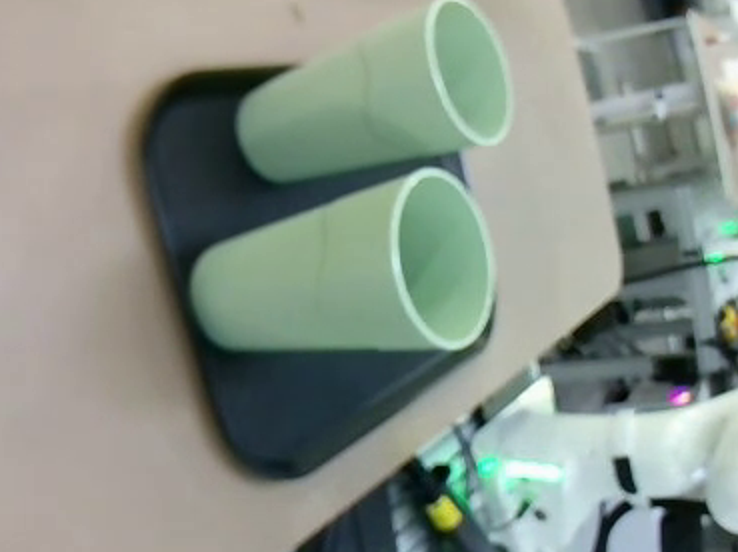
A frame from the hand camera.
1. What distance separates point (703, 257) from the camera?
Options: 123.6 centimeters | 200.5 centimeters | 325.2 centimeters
200.5 centimeters
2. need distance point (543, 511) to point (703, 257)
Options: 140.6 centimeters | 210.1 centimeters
140.6 centimeters
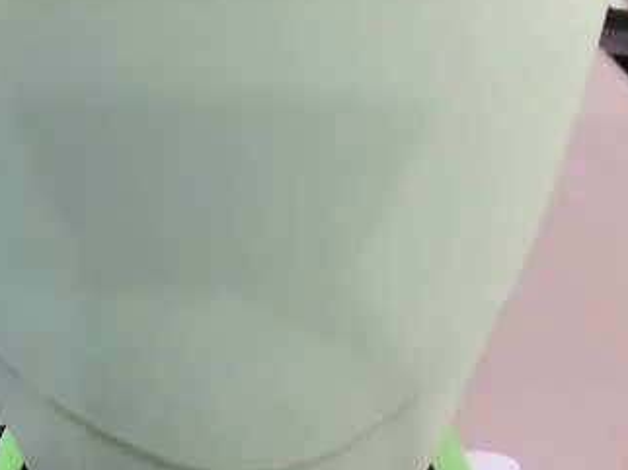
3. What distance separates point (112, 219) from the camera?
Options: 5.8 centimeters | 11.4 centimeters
5.8 centimeters
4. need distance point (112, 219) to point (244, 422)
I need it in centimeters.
2.9 centimeters.
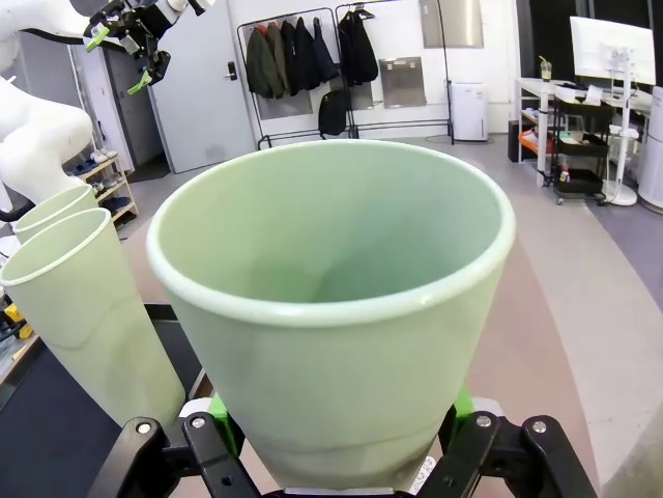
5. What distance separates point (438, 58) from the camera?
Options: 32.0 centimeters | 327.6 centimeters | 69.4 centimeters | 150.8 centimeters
327.6 centimeters
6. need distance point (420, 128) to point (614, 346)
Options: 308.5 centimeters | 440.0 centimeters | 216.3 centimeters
308.5 centimeters
